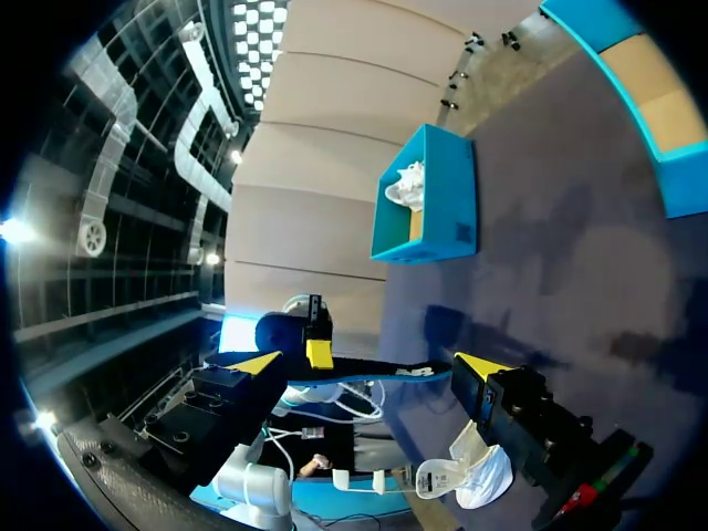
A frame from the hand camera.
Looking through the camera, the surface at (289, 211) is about 1.79 m away.
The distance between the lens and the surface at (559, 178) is 0.26 m.
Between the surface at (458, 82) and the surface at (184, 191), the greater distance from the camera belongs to the surface at (184, 191).
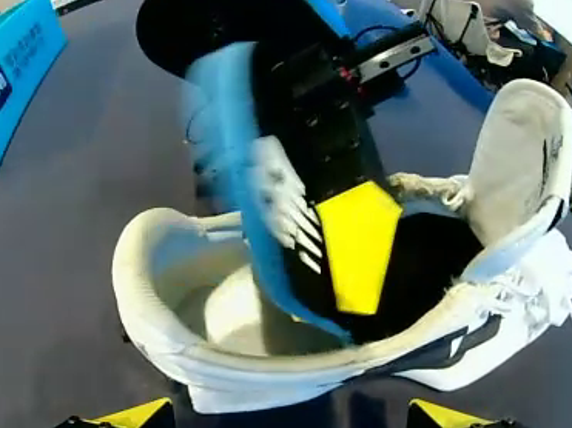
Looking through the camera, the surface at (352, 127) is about 0.12 m away.
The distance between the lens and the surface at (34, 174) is 0.27 m.
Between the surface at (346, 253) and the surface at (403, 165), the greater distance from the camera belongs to the surface at (403, 165).
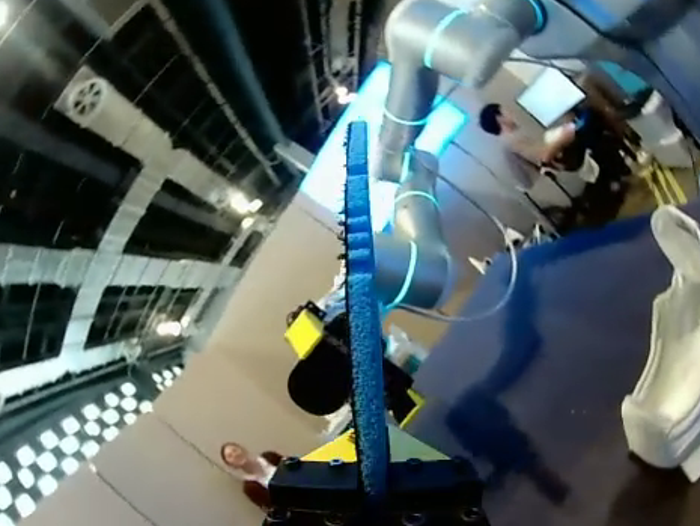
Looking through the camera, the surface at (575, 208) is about 1.81 m away.
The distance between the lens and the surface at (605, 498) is 0.17 m.
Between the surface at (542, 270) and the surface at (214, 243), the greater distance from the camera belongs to the surface at (214, 243).
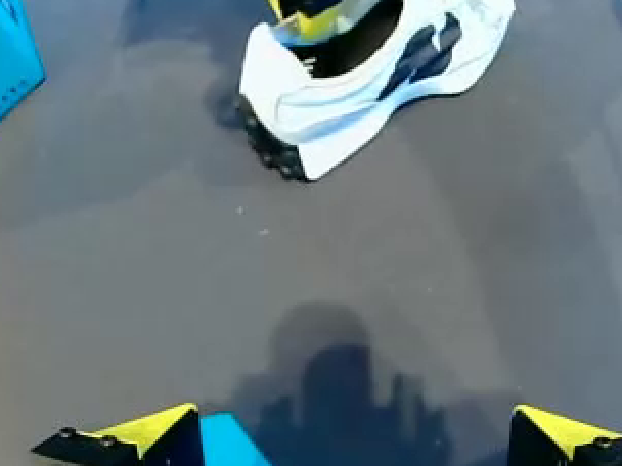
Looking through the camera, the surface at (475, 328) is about 0.29 m away.
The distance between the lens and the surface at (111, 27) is 0.42 m.
